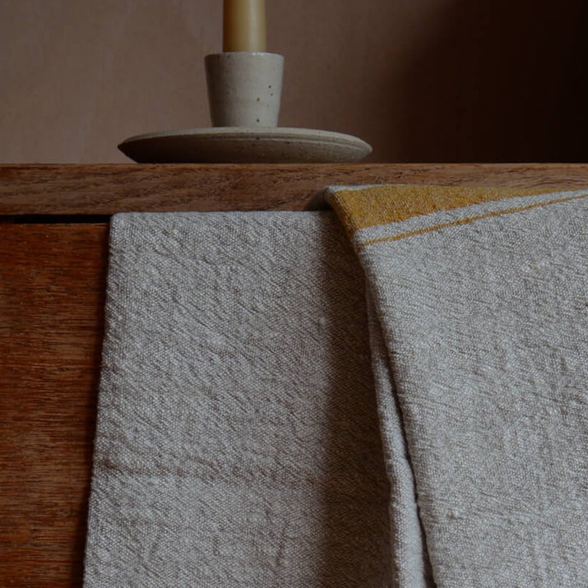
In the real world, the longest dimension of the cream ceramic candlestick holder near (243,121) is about 13 cm.
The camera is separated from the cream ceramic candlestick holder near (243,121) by 79 cm.
